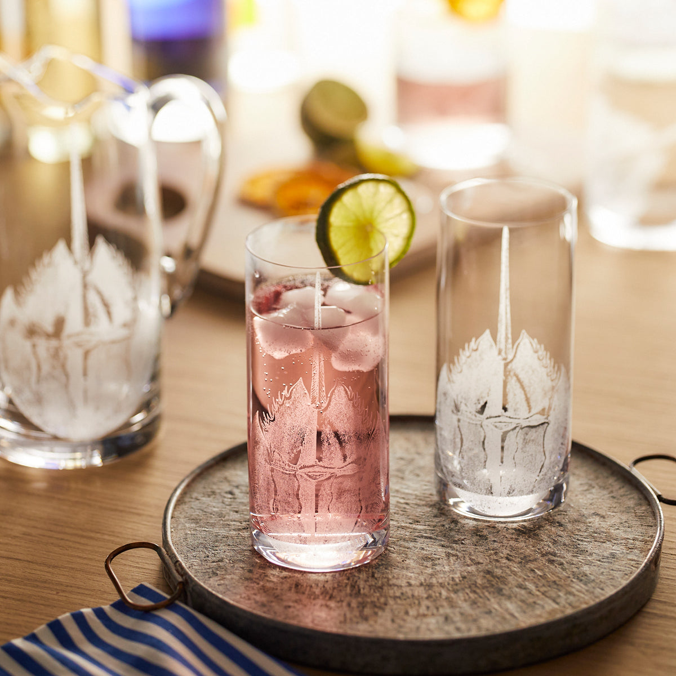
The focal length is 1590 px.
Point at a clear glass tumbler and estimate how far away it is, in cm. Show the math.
Position in the image: (316, 400)
Edge pixels: (305, 216), (324, 570)
Size in the image = √((324 − 305)² + (570 − 216)²) = 355 px
Actual size ≈ 15.3 cm
Distance from the camera = focal length × actual size ÷ size in the image = 1590 × 15.3 ÷ 355 = 68.5 cm
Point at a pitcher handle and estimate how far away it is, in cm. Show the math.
Position in the image: (210, 182)
Edge pixels: (168, 316), (196, 79)
Size in the image = √((196 − 168)² + (316 − 79)²) = 239 px
Actual size ≈ 12.9 cm
Distance from the camera = focal length × actual size ÷ size in the image = 1590 × 12.9 ÷ 239 = 85.8 cm
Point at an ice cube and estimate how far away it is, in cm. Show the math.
Position in the image: (354, 301)
Edge pixels: (327, 290), (379, 310)
Size in the image = √((379 − 327)² + (310 − 290)²) = 56 px
Actual size ≈ 2.4 cm
Distance from the camera = focal length × actual size ÷ size in the image = 1590 × 2.4 ÷ 56 = 68.1 cm
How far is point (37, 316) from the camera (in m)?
0.765
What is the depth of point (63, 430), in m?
0.789
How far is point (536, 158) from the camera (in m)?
1.248
